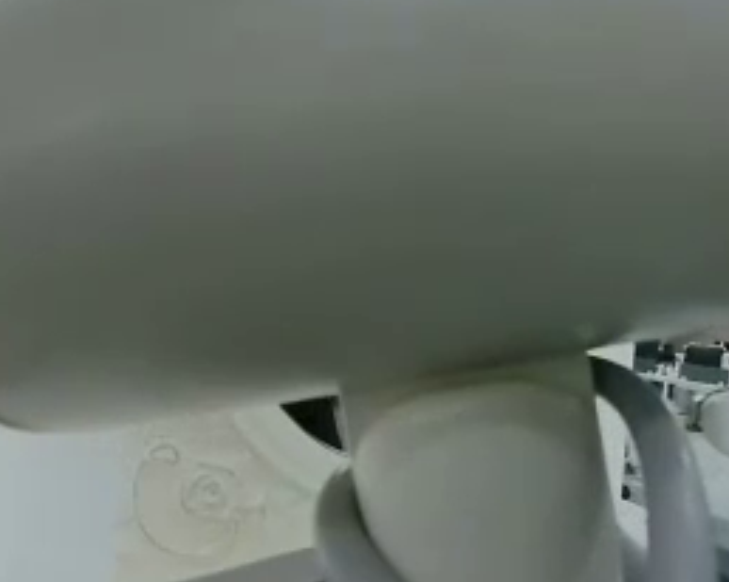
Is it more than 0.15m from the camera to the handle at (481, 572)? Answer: No
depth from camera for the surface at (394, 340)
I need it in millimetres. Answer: Roughly 72mm
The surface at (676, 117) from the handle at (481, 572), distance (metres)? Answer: Roughly 0.085m
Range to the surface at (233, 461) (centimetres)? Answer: Roughly 47.8cm
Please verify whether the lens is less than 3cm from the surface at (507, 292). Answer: No
